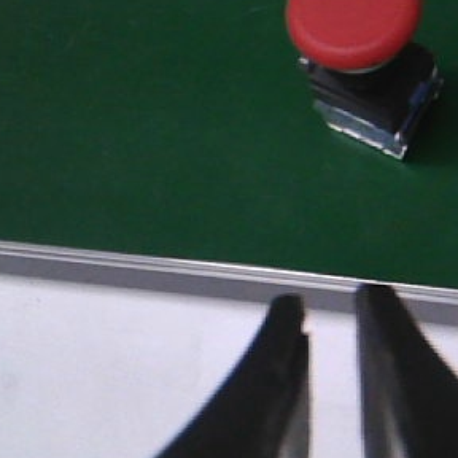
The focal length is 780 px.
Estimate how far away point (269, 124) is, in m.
0.287
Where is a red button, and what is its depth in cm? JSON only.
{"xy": [353, 7], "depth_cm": 20.7}
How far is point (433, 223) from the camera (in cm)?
26.3
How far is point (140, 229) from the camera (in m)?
0.280
